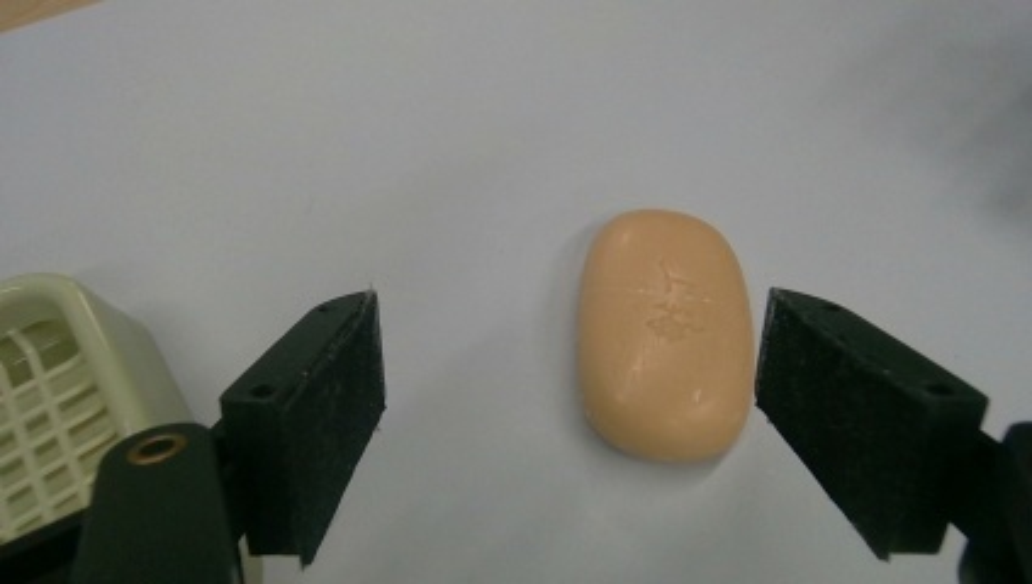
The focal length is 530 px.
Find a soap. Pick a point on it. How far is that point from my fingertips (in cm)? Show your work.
Where the fingertips would meet: at (561, 327), depth ≈ 11.4 cm
Soap: at (665, 322), depth ≈ 16.3 cm
Ahead = object depth − fingertip depth = 16.3 − 11.4 = 4.9 cm
Right of the fingertips ≈ 3.7 cm
Down from the fingertips ≈ 0.2 cm
Straight-line distance = √(ahead² + right² + down²) = √(4.9² + 3.7² + 0.2²) = 6.1 cm
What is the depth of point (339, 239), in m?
0.205
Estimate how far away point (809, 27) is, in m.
0.290
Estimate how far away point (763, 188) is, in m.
0.227
